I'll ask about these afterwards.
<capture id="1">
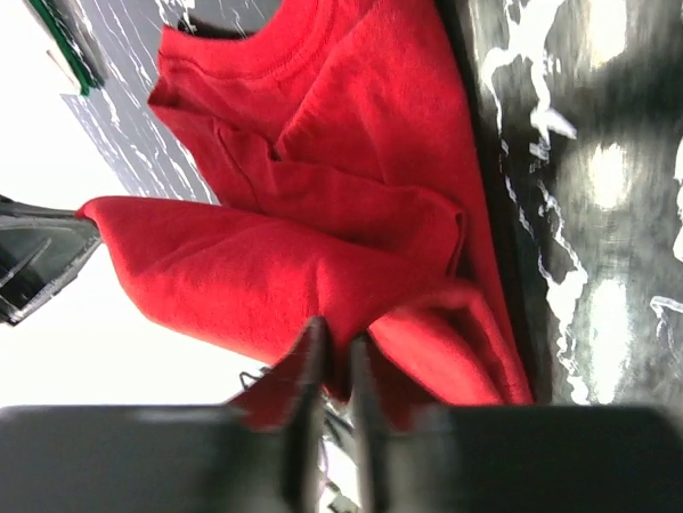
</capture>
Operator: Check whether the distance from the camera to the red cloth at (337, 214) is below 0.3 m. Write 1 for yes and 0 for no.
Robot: 1
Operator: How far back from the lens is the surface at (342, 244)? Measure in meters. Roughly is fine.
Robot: 0.18
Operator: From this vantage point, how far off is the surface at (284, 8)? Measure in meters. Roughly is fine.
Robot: 0.17
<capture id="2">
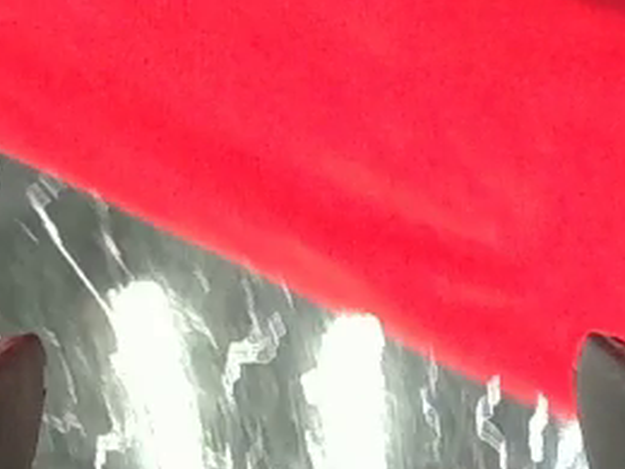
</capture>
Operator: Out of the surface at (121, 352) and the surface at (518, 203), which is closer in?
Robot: surface at (518, 203)
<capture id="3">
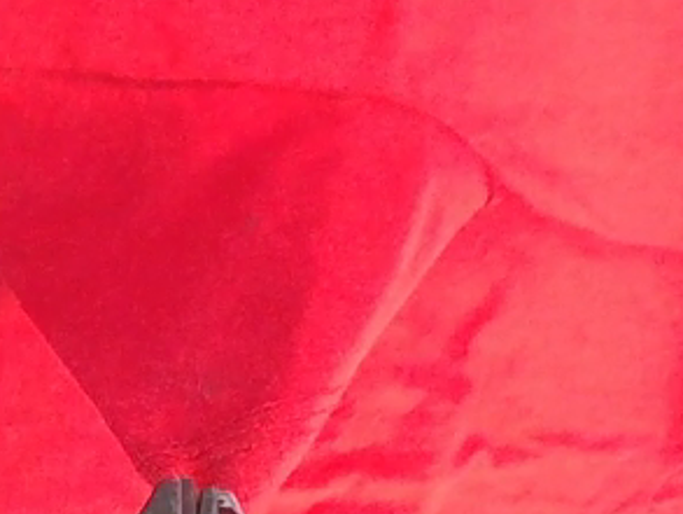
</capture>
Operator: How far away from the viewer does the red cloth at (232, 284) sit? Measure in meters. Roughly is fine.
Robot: 0.29
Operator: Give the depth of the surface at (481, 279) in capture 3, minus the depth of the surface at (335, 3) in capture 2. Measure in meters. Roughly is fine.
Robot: 0.16
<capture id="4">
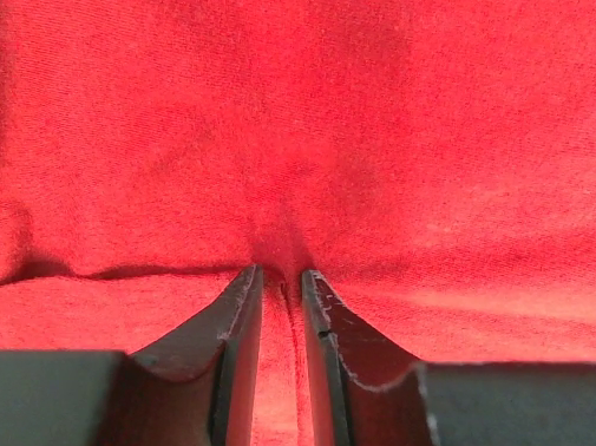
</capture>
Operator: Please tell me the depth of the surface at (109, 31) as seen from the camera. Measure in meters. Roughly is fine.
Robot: 0.12
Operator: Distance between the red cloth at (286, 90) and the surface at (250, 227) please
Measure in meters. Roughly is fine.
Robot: 0.05
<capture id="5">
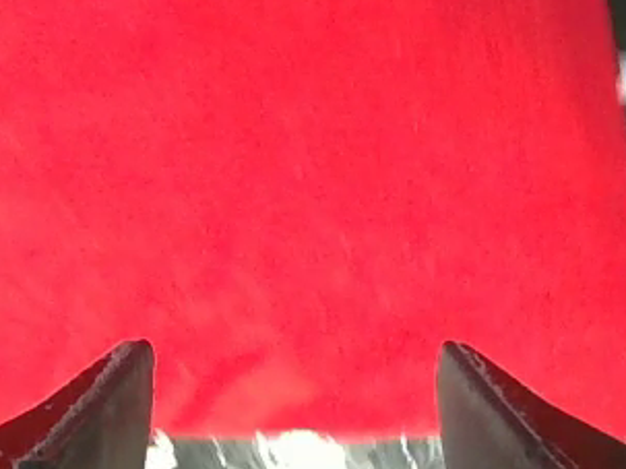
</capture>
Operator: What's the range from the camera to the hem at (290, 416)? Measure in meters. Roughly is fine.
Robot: 0.27
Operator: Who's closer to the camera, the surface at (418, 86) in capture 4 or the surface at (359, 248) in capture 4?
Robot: surface at (418, 86) in capture 4
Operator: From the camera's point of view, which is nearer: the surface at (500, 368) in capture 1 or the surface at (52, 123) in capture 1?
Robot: surface at (500, 368) in capture 1
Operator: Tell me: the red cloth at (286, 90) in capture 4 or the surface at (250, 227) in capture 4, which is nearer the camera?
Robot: red cloth at (286, 90) in capture 4
